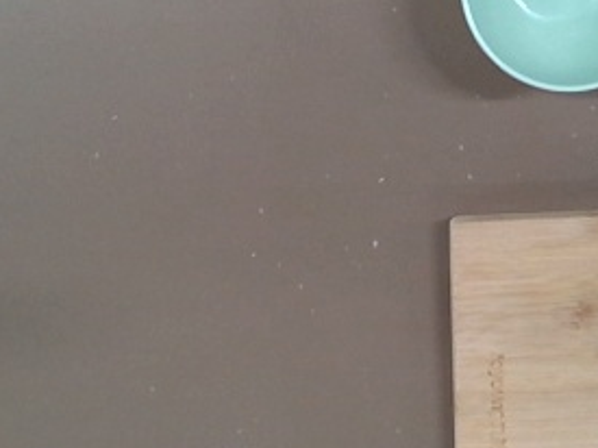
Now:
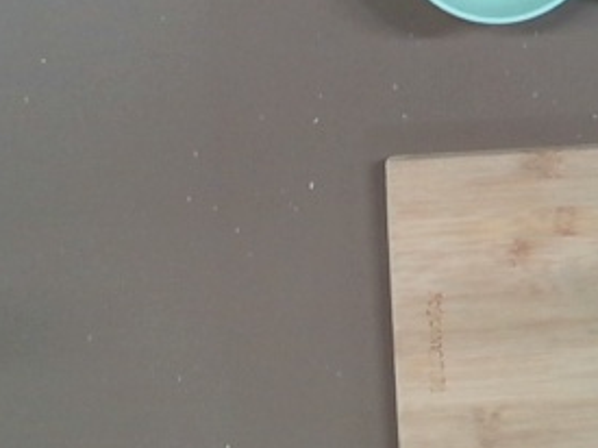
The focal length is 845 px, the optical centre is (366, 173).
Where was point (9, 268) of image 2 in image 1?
[77, 317]
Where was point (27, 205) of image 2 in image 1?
[95, 257]
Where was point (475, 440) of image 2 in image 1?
out of view
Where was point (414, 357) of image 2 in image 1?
[474, 417]
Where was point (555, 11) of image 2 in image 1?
out of view
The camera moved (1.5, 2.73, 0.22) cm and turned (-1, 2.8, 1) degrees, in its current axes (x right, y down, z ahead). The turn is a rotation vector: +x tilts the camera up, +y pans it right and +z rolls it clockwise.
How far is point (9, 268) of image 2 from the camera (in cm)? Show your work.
Same point in image 1: (77, 317)
Lens distortion: small
With the camera's turn undone = (77, 317) rotated by (1, -2.8, -1) degrees = (33, 310)
Disparity in y = 310 - 268 = 42 px
Pixels from centre = 310 - 173 = 137 px
Depth = (focal length * move down - pixels from centre * move ahead) / disparity = (845 * 2.73 - 137 * 0.22) / 42 = (2306.85 - 30.14) / 42 = 2276.71 / 42 = 54.2 cm
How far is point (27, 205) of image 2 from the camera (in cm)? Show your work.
Same point in image 1: (95, 257)
Lens distortion: small
With the camera's turn undone = (95, 257) rotated by (1, -2.8, -1) degrees = (51, 249)
Disparity in y = 249 - 205 = 44 px
Pixels from centre = 249 - 173 = 76 px
Depth = (focal length * move down - pixels from centre * move ahead) / disparity = (845 * 2.73 - 76 * 0.22) / 44 = (2306.85 - 16.72) / 44 = 2290.13 / 44 = 52.0 cm
